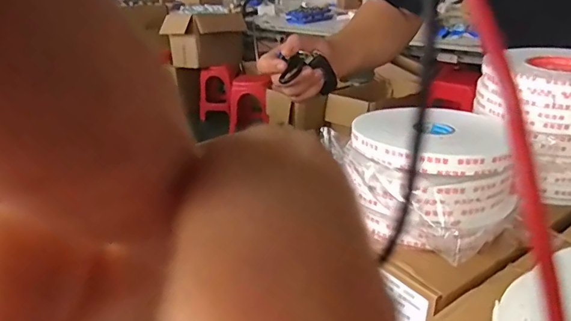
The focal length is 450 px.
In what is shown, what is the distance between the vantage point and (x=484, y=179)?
416 mm

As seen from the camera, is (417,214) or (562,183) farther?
(562,183)

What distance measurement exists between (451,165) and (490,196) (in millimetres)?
55

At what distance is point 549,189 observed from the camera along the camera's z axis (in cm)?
51.6

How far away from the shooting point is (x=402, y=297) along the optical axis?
43.6cm

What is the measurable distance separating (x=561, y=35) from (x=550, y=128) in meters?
0.268

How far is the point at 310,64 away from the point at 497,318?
15.50 inches

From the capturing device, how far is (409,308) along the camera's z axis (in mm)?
432

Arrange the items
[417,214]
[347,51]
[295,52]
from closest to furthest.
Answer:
[417,214] < [295,52] < [347,51]

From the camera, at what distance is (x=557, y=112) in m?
0.488

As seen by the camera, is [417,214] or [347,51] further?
[347,51]

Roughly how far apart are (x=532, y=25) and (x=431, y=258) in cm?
46.7

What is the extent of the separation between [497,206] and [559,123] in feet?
0.446

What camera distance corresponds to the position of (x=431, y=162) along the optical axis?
1.349 feet

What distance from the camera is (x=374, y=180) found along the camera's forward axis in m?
0.435

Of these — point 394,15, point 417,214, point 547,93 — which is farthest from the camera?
point 394,15

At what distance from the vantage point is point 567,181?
51.4 cm

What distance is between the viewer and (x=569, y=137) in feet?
1.656

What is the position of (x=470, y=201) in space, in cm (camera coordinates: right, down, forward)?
(17.3, 3.8, 42.0)

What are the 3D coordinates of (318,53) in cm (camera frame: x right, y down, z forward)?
(4.5, -14.8, 61.8)

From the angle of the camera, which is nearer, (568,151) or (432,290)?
(432,290)

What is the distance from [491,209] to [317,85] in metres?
0.291

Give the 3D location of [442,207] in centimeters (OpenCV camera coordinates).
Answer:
(14.7, 4.4, 42.0)
